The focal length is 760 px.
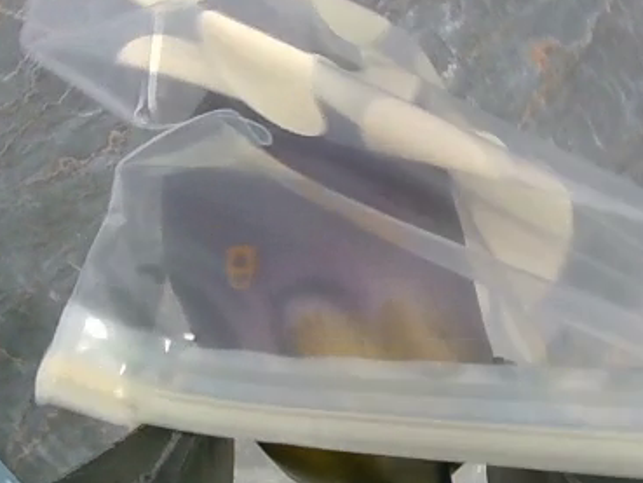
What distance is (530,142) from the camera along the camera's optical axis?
374mm

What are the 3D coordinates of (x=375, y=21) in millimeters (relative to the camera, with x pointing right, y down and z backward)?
(27, -105, -368)

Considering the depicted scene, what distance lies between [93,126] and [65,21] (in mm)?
44

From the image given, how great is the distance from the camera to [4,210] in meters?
0.32

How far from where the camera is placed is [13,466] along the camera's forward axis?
31.2cm

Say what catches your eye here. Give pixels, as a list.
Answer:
- stiffer white zipper strip [497,424]

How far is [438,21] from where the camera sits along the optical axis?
0.38 metres

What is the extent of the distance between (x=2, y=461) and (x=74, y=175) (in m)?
0.12

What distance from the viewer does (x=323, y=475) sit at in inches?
4.70

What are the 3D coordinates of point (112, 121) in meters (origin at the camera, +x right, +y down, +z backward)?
(-0.089, -0.051, -0.335)

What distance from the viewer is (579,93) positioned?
39.6 cm

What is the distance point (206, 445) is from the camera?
0.351 ft

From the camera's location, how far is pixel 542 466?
0.301 feet
